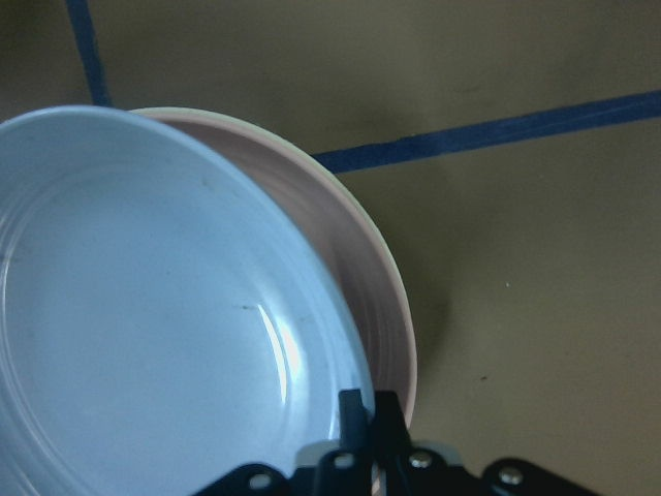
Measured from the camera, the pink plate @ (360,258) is 20 cm away.
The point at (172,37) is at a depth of 21 cm.
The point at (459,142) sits 20 cm from the camera.
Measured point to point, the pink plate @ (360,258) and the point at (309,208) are 3 cm apart.
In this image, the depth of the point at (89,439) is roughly 22 cm.
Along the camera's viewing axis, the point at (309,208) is 20 cm out.
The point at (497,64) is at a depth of 19 cm.
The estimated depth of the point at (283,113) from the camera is 21 cm.
